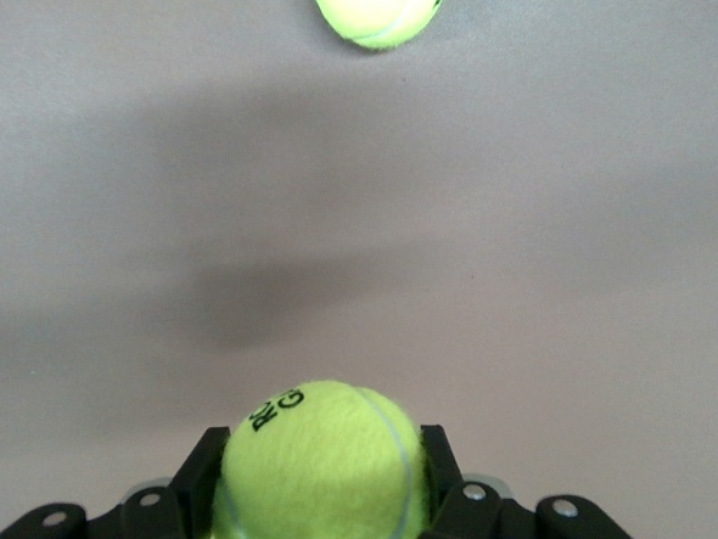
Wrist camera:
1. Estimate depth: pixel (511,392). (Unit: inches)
Looks like 14.5in.
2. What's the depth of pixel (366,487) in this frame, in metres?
That's 0.114m.
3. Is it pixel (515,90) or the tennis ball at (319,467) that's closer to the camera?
It looks like the tennis ball at (319,467) is nearer.
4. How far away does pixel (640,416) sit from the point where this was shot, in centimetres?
Its depth is about 37.5cm.
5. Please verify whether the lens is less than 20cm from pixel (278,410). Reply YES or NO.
YES
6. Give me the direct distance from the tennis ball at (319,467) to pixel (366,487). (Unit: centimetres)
I get 1.2cm.
